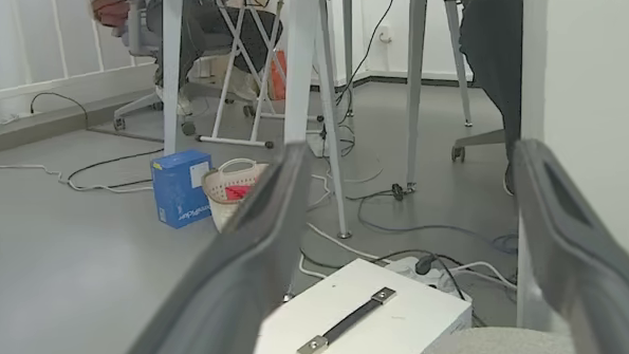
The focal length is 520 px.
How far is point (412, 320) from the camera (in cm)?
81.1
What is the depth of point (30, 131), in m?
2.478
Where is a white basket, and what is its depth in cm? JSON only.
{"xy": [223, 175], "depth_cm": 150.8}
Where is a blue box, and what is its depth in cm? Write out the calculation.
Position in the image: (181, 168)
Endpoints: (181, 151), (181, 226)
Apparent size = 226 - 151 = 75 px
Real size ≈ 22.6 cm
Depth = focal length · real size / apparent size = 520 · 22.6 / 75 = 156.7 cm
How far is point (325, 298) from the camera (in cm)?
87.4
